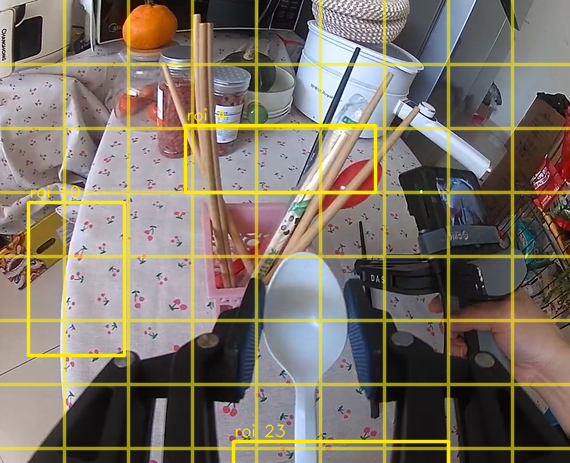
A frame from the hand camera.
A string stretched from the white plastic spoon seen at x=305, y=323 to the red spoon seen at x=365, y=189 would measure 0.10 m.
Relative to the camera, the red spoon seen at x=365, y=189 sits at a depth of 0.18 m.
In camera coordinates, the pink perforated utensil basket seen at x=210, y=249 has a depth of 0.18 m.
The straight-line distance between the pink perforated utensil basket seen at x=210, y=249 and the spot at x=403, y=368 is 0.14 m.
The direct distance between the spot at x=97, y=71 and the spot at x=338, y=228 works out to 0.50 m.
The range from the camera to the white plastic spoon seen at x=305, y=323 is 0.12 m.
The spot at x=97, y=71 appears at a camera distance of 0.37 m.
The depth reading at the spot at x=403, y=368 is 0.07 m.
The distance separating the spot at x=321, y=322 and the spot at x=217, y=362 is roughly 0.05 m.
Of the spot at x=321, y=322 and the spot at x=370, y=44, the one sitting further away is the spot at x=370, y=44.
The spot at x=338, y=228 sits 0.36 m from the camera.
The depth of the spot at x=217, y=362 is 0.07 m.
